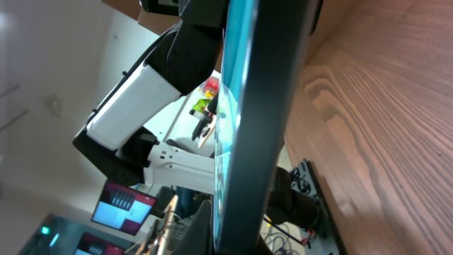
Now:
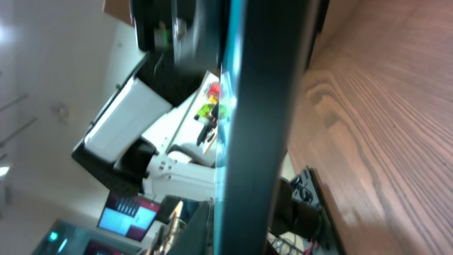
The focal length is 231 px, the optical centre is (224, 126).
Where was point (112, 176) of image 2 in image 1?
[113, 164]
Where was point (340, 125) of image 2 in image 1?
[338, 118]
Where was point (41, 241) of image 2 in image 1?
[32, 236]
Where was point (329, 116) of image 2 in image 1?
[327, 110]
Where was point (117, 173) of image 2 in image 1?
[118, 161]
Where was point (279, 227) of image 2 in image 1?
[279, 216]
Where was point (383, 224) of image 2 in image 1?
[379, 213]
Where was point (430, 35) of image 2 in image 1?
[428, 30]
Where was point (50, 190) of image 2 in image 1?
[42, 184]
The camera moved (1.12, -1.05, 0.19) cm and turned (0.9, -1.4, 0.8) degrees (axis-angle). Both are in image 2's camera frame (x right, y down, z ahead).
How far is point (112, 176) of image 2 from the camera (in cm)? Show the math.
Match in image 1: (113, 164)
Lens distortion: small
Corrected for the turn = (113, 164) rotated by (-0.9, 1.4, -0.8) degrees = (120, 169)
Parallax in x = 120 − 112 = 8 px, too small to triangulate
Depth by eye ≈ 35.7 cm
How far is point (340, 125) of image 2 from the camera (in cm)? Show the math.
Match in image 1: (338, 118)
Lens distortion: small
Corrected for the turn = (338, 118) rotated by (-0.9, 1.4, -0.8) degrees = (345, 120)
Parallax in x = 345 − 340 = 5 px, too small to triangulate
Depth by eye ≈ 54.1 cm
